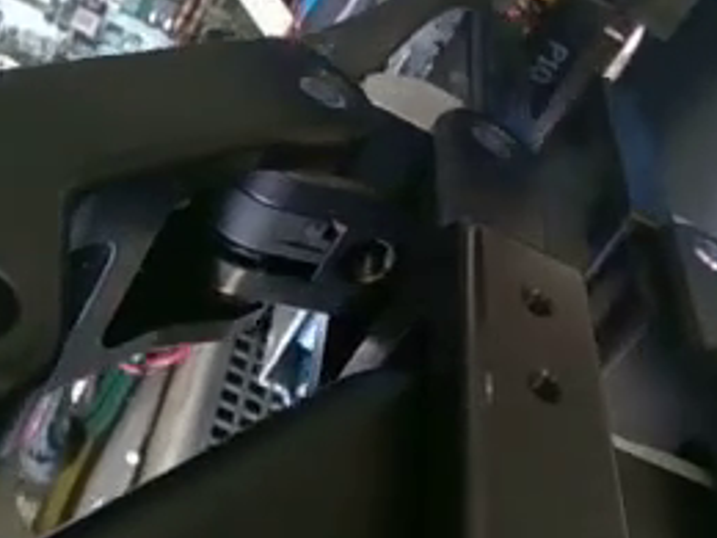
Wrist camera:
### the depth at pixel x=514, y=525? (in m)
That's 0.072 m.

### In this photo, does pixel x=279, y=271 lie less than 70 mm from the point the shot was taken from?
No.

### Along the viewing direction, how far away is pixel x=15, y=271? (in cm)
Estimated at 7.7 cm.

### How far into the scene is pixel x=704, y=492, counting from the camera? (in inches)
Its depth is about 3.6 in.

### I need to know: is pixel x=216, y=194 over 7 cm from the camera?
Yes.

